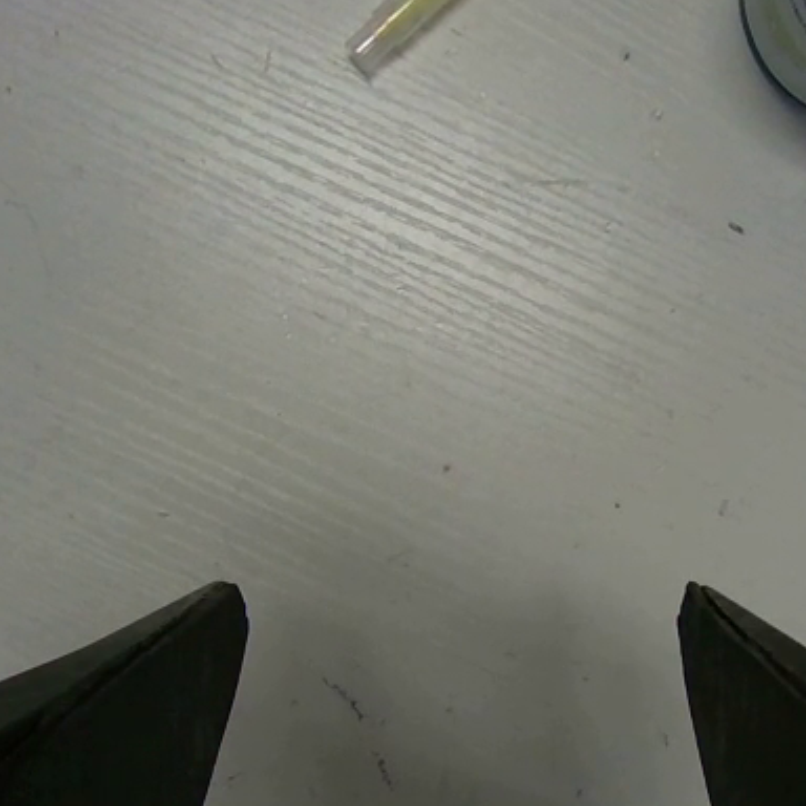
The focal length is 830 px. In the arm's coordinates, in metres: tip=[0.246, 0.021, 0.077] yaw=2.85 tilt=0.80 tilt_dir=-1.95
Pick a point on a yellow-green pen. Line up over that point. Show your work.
Yellow-green pen: pixel (395, 32)
Going straight down, the gripper lands at: (448, 551)
Offset right in the image ≈ -0.014 m
Offset up in the image ≈ 0.129 m
Image right, in the arm's axes = (cos(yaw), sin(yaw)) = (cos(2.85), sin(2.85)) = (-0.958, 0.287)
Image up, in the arm's axes = (-sin(yaw), cos(yaw)) = (-0.287, -0.958)
Move = offset right * image right + offset up * image up = -0.014 * (-0.958, 0.287) + 0.129 * (-0.287, -0.958) = (-0.024, -0.128) m
New position = tip + move = (0.246, 0.021) + (-0.024, -0.128) = (0.222, -0.107) m
Length of the move = sqrt((-0.024)^2 + (-0.128)^2) = 0.130 m
Lined up before moving (within 0.02 m)? 0.130 >= 0.02, so no
